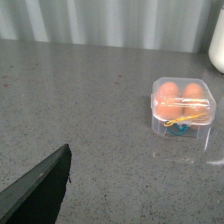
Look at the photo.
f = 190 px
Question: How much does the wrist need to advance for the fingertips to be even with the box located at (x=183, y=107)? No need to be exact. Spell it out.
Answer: one hundred eighty-one millimetres

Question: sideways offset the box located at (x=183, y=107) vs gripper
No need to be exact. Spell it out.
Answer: right by seventy millimetres

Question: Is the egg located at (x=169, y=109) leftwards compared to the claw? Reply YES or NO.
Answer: NO

